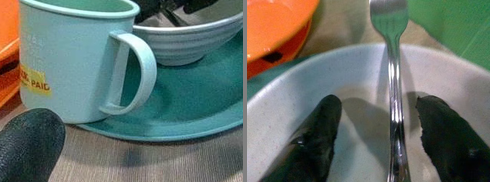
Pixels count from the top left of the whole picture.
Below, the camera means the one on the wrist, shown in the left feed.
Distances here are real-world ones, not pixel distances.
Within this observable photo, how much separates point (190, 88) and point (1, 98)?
16.9 centimetres

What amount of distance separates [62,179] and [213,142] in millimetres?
113

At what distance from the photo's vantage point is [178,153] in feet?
0.749

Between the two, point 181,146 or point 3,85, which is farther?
point 3,85

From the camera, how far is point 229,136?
23.6 cm

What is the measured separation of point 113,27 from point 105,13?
0.035ft

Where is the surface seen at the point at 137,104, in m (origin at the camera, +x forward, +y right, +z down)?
(0.196, 0.010, 0.009)

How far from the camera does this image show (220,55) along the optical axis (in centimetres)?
30.1

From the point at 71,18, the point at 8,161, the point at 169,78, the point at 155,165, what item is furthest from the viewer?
the point at 169,78

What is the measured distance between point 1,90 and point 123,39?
0.166 m

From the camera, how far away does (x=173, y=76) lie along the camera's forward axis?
11.38 inches

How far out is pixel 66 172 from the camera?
227mm

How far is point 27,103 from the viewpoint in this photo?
222mm

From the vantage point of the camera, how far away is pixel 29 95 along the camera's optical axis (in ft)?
0.711

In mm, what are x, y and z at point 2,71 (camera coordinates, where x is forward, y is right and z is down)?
(323, -120, -19)

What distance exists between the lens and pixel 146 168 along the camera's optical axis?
22.3 cm

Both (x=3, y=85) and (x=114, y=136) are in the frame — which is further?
(x=3, y=85)
